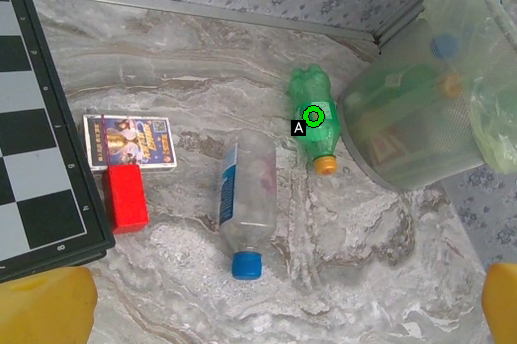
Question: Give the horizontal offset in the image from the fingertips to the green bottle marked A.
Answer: Around 3.7 cm to the right.

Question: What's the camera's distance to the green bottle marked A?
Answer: 52.2 cm.

